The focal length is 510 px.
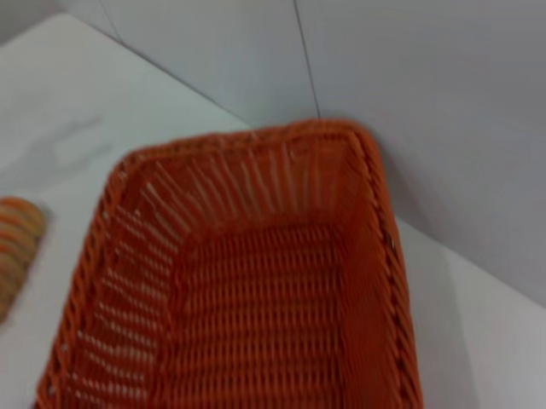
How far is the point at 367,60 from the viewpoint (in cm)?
32.4

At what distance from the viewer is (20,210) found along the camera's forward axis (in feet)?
1.68

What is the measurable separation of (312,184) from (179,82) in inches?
11.80

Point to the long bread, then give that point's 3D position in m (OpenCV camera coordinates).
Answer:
(17, 243), at (-0.247, 0.036, 0.494)

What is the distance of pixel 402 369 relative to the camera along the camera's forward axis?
27.0 centimetres

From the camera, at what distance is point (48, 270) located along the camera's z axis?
0.50 m

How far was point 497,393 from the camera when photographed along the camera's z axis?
1.099ft

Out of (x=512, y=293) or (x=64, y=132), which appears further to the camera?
(x=64, y=132)

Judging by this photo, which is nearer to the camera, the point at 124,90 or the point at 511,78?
the point at 511,78

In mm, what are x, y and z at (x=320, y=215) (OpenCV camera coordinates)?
(35, 8, 438)

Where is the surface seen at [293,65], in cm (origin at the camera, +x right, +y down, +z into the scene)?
(1.1, -10.7, 39.4)

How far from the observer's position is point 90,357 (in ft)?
1.13

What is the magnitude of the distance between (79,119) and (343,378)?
18.26 inches

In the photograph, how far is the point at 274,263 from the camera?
1.397ft

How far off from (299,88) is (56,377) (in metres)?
0.27

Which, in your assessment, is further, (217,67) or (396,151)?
(217,67)

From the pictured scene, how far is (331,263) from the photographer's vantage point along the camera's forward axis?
1.351 ft

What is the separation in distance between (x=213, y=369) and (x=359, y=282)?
126 mm
